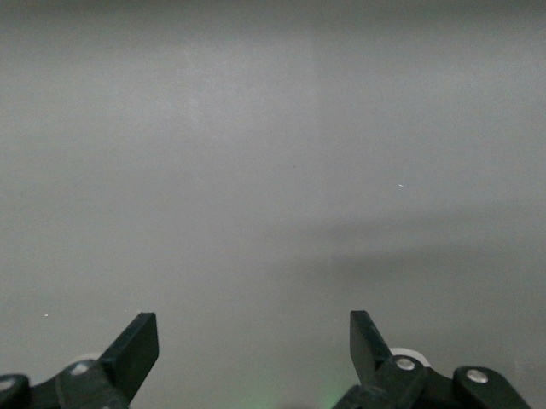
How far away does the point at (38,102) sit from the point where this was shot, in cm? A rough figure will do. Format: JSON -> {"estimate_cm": 57}
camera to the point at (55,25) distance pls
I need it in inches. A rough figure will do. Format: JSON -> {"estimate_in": 22}
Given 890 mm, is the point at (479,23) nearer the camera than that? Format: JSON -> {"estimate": true}
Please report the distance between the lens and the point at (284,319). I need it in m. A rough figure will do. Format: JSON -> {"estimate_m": 0.64}
